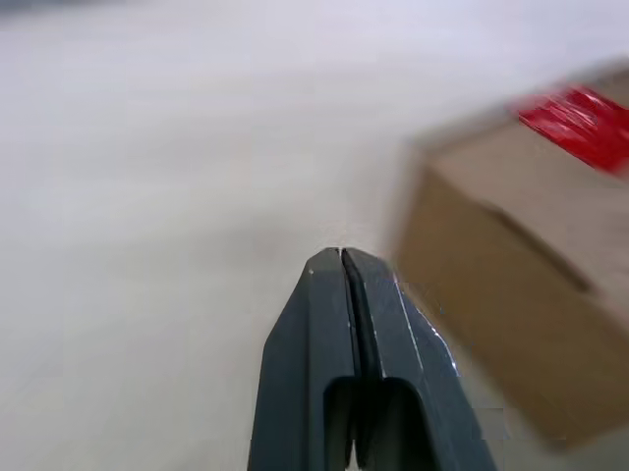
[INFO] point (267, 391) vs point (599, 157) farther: point (599, 157)
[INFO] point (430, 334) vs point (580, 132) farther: point (580, 132)
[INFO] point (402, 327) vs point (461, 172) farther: point (461, 172)
